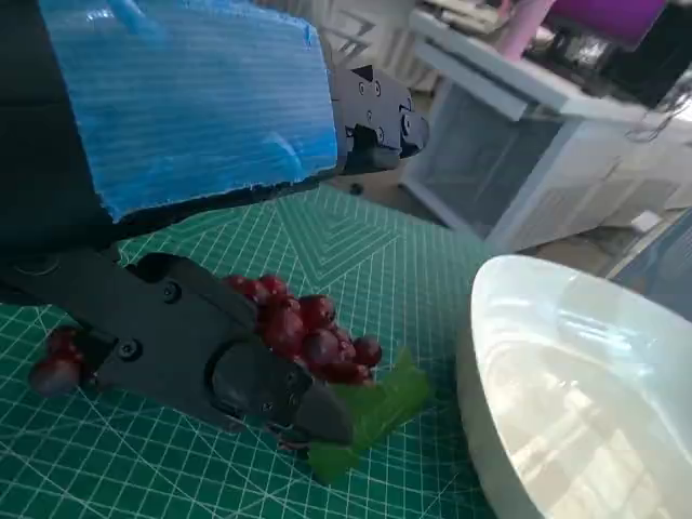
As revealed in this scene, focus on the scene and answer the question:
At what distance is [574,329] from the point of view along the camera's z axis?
340 mm

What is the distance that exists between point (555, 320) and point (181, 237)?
293 millimetres

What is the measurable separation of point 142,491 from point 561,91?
1685 mm

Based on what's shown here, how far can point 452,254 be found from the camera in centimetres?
41.0

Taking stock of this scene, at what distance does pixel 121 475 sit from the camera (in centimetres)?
17.5

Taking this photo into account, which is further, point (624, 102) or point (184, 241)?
point (624, 102)

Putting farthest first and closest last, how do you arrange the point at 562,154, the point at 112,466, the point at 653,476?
the point at 562,154 → the point at 653,476 → the point at 112,466

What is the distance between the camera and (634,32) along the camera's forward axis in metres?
1.69

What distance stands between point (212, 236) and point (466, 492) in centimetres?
22.9

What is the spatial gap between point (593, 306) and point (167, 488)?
1.056ft

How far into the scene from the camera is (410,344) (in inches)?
11.47

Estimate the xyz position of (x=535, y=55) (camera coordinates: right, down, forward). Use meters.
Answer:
(0.848, -0.915, 1.861)

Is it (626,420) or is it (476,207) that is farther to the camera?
(476,207)

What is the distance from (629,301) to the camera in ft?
1.09

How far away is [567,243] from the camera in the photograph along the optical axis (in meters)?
2.50

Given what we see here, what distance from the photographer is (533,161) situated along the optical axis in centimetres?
178.8

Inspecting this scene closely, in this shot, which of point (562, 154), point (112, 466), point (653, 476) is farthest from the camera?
point (562, 154)

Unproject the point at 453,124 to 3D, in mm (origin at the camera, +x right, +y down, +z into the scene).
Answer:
(533, -671, 2064)

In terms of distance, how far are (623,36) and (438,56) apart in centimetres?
73.7

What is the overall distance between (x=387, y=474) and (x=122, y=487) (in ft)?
0.40

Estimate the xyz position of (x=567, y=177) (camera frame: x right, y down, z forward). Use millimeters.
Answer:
(1006, -382, 1904)

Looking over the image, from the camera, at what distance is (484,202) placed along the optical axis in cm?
202.2

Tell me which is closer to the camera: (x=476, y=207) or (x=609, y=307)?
(x=609, y=307)
